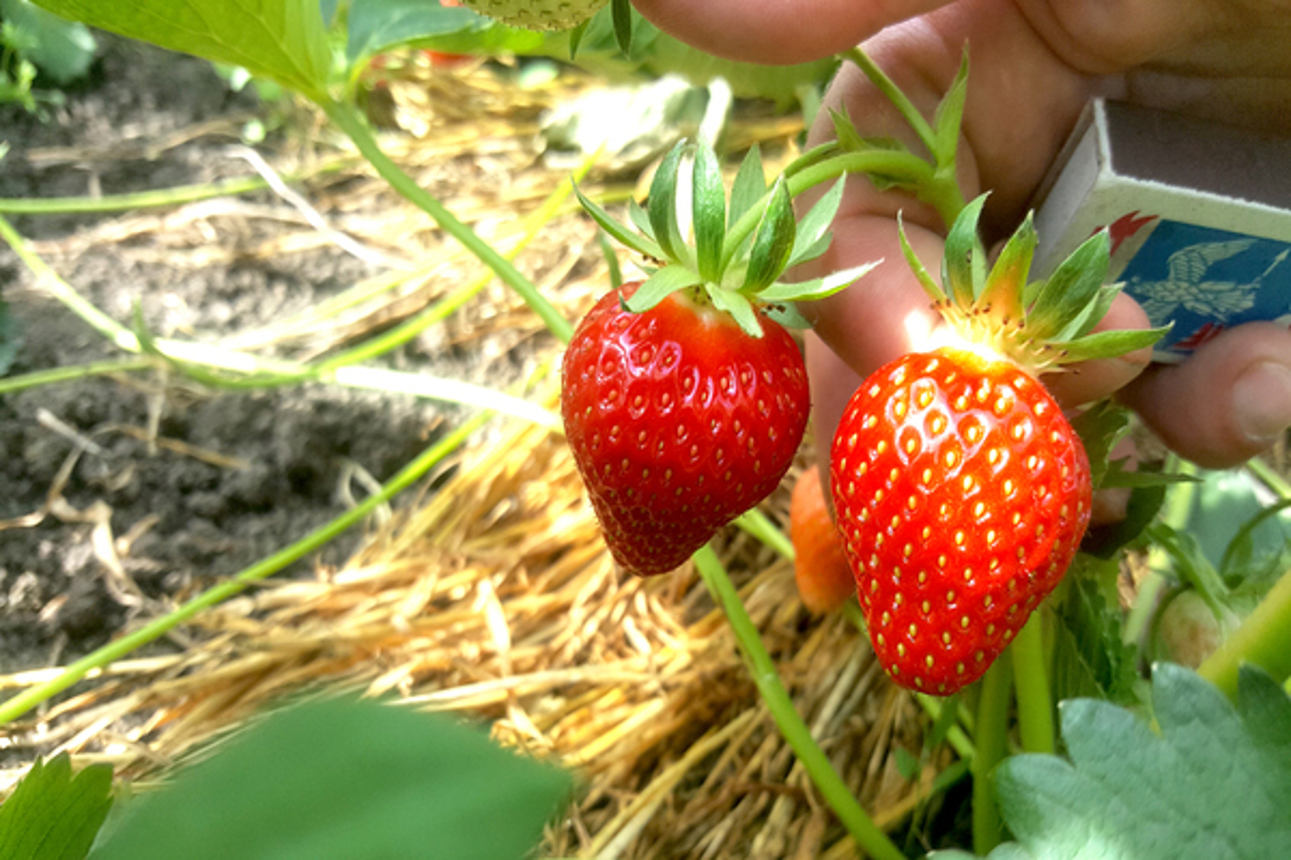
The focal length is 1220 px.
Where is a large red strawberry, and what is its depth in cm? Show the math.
Pixel: (973, 463)
Edge pixels: (909, 686), (1029, 226)
Span in the image = sqrt((1029 - 909)^2 + (686 - 226)^2) = 475 px
Actual span ≈ 4.9 cm
Distance = focal length * actual span / span in the image = 1220 * 4.9 / 475 = 12.6 cm
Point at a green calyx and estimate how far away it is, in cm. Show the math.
Pixel: (726, 239)
Edge pixels: (579, 201), (863, 274)
Span in the image = sqrt((863 - 579)^2 + (274 - 201)^2) = 293 px
Actual span ≈ 3.1 cm
Distance = focal length * actual span / span in the image = 1220 * 3.1 / 293 = 12.9 cm
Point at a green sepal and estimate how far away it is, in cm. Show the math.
Pixel: (708, 213)
Edge pixels: (706, 147), (711, 280)
Span in the image = sqrt((711 - 706)^2 + (280 - 147)^2) = 133 px
Actual span ≈ 1.4 cm
Distance = focal length * actual span / span in the image = 1220 * 1.4 / 133 = 12.8 cm
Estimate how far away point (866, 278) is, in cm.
15.4
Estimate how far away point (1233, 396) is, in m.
0.17
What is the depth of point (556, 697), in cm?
19.4
